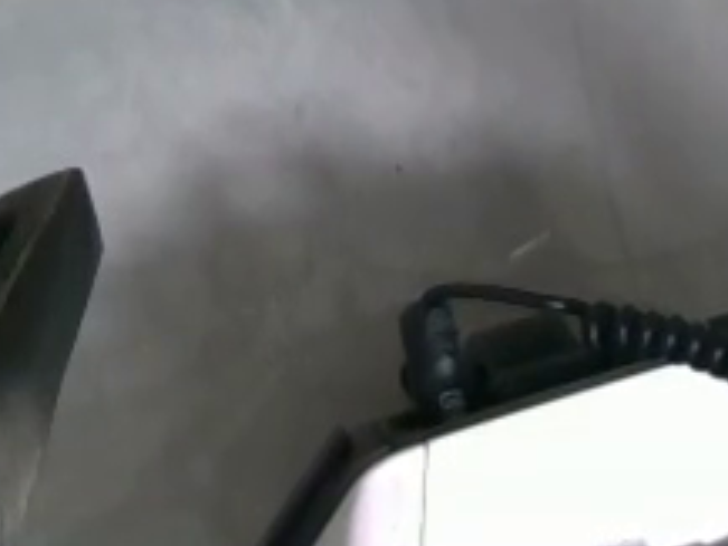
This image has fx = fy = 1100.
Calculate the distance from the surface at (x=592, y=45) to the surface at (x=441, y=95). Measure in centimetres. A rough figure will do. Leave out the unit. 10
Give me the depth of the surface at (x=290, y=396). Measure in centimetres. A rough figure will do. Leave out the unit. 66
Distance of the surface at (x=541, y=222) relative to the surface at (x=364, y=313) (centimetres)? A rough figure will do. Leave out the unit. 12
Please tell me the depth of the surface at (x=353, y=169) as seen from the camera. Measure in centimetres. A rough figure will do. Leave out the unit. 66
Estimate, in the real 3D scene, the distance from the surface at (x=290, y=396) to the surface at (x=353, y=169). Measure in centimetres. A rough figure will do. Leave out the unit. 14
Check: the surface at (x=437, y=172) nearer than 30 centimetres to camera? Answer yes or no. No.
